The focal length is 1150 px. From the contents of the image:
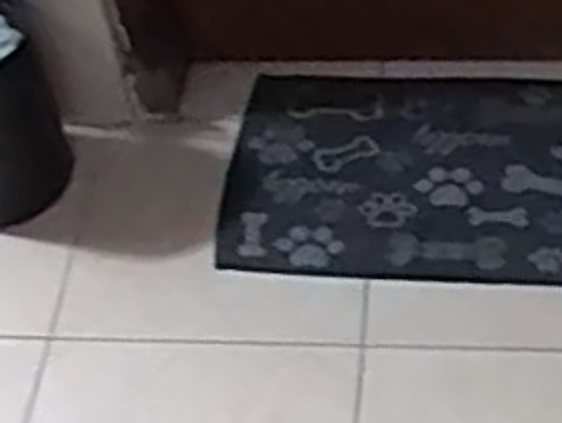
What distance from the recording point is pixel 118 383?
1.454 m

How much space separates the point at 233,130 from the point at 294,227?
22.9cm

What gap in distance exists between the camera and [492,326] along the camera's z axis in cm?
144.2

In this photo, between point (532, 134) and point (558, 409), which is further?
point (532, 134)

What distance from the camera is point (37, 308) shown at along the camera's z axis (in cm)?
154.1

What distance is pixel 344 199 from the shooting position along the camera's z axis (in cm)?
159.9

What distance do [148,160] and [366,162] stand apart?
1.071ft

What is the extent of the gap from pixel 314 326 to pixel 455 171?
333 millimetres

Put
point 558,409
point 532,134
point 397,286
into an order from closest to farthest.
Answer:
1. point 558,409
2. point 397,286
3. point 532,134

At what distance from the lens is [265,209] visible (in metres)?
1.580

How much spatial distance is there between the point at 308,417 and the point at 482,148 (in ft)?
1.645

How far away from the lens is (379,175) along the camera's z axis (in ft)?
5.350

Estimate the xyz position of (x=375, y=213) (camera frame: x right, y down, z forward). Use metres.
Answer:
(0.129, 0.003, 1.576)

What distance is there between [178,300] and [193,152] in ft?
0.911

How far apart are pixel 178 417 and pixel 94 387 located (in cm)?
12.4

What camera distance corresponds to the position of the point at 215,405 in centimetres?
141.3

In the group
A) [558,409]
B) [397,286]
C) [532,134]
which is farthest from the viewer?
[532,134]

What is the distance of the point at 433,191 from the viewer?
5.251 feet

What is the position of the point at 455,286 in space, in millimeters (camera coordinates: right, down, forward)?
(227, 97, 1488)

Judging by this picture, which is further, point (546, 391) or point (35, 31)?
point (35, 31)

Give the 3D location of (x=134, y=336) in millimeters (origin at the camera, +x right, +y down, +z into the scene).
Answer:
(-189, 162, 1500)

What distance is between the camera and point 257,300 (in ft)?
4.960

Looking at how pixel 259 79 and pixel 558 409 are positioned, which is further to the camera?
pixel 259 79
